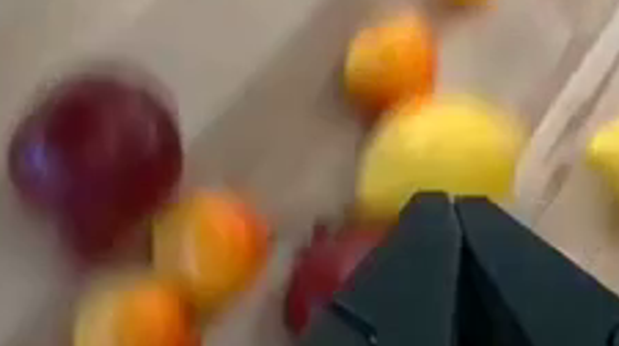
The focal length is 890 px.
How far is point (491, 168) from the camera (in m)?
0.268
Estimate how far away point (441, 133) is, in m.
0.269
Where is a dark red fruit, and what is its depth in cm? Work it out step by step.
Location: (94, 155)
Edge pixels: (43, 210), (157, 96)
Span in pixels = sqrt((157 - 43)**2 + (210 - 96)**2) = 161 px
Physical span ~ 4.4 cm
Distance = focal length * physical span / span in pixels = 890 * 4.4 / 161 = 24.3 cm
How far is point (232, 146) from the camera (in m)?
0.287
